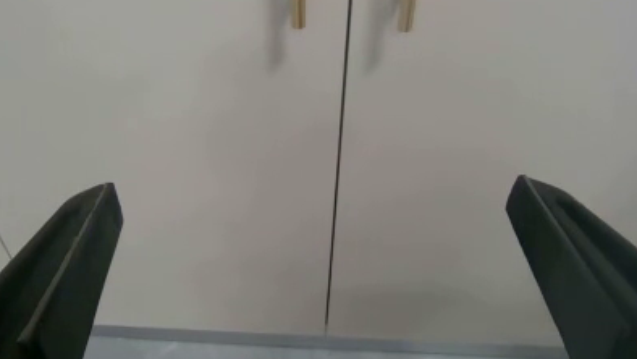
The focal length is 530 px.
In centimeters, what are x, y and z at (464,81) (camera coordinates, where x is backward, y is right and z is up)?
(-46.2, 12.3, 8.3)

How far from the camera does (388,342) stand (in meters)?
0.765

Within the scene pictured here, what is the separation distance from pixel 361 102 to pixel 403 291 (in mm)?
271

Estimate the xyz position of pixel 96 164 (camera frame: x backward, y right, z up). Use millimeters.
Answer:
(-515, -225, 16)

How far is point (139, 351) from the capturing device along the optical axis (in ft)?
2.518

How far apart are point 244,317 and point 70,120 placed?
1.088 ft

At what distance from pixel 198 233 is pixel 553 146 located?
0.371 meters

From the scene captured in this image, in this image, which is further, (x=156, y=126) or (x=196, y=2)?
(x=156, y=126)

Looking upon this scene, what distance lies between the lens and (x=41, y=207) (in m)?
0.551

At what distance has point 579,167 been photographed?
0.522 meters

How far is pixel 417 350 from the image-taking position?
781 mm

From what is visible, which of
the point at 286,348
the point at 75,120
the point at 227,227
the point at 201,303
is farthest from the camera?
the point at 286,348

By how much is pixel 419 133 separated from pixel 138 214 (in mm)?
306

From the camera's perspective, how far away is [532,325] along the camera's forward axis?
26.91 inches

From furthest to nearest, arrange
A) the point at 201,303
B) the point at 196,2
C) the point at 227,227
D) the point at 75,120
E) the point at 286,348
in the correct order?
the point at 286,348
the point at 201,303
the point at 227,227
the point at 75,120
the point at 196,2

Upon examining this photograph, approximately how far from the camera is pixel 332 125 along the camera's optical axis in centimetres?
48.9

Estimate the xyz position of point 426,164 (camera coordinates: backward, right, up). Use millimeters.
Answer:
(-518, 103, 15)

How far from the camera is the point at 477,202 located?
1.807 feet

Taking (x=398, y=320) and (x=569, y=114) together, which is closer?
(x=569, y=114)

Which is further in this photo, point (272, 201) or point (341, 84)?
point (272, 201)

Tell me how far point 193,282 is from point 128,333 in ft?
0.779

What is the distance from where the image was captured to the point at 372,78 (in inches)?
18.06

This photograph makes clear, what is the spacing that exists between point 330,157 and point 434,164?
100 millimetres
